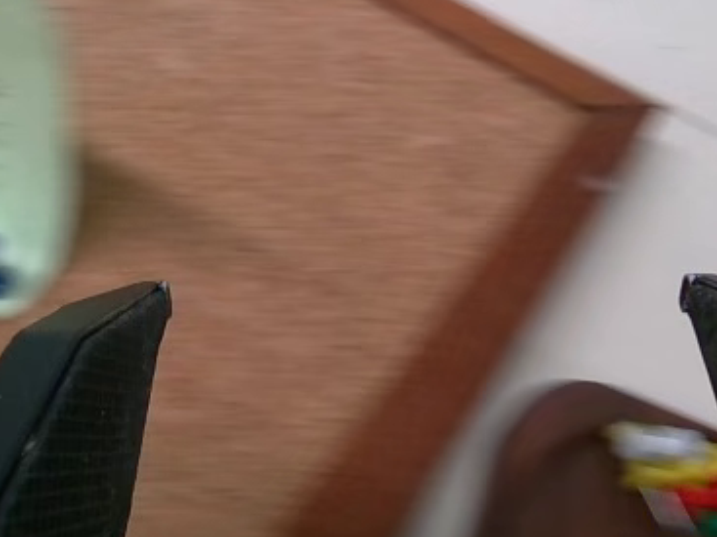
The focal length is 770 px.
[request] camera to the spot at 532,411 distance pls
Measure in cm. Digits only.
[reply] 15.7
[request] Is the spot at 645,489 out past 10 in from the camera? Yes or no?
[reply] No
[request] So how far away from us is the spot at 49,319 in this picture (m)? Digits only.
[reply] 0.083
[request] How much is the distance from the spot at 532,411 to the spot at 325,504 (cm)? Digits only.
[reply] 4.7
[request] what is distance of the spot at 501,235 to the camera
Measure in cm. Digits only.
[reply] 18.2
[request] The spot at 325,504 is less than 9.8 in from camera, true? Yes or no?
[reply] Yes
